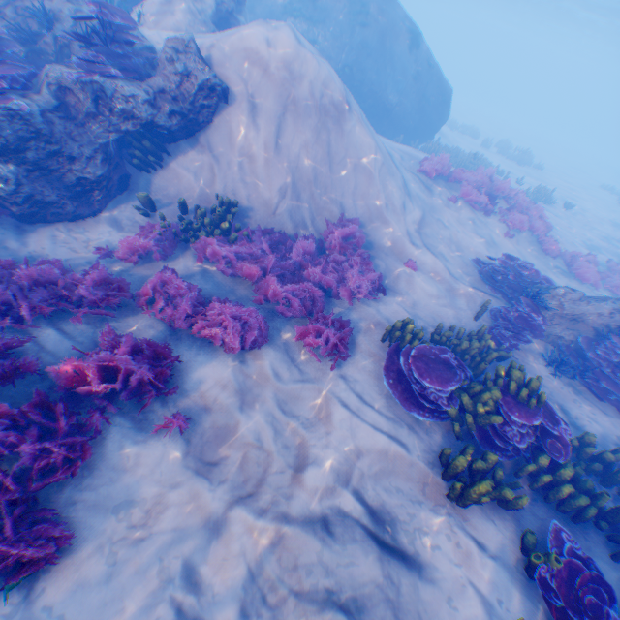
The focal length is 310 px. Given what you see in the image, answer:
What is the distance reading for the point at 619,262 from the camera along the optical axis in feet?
49.3

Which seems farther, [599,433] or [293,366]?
[599,433]

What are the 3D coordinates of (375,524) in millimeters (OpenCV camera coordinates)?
(908, 2980, 4305)

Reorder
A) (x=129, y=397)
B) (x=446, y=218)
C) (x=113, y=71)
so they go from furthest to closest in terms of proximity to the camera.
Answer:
(x=446, y=218)
(x=113, y=71)
(x=129, y=397)

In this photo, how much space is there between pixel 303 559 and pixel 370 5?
21.3 meters

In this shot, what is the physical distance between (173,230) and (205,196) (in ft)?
4.74

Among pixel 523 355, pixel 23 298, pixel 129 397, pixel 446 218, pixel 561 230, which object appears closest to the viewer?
pixel 129 397

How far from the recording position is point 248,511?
4.08m

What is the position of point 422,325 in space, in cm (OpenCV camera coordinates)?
(282, 38, 776)

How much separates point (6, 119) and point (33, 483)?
6.08 metres

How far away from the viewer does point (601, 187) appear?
28.7m

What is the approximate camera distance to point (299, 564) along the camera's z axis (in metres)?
3.82

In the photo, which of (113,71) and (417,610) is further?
(113,71)

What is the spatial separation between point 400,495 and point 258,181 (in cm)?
746

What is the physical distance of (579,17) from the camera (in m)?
38.9

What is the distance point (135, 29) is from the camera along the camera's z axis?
7.09 metres

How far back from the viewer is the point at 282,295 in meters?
6.60

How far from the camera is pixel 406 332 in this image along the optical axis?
6578mm

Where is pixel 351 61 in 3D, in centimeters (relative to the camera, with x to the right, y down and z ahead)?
(204, -1229, 1533)

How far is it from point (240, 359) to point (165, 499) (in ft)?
7.75

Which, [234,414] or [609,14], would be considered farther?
[609,14]

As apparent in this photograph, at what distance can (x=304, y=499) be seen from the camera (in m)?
4.34

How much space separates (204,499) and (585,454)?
267 inches
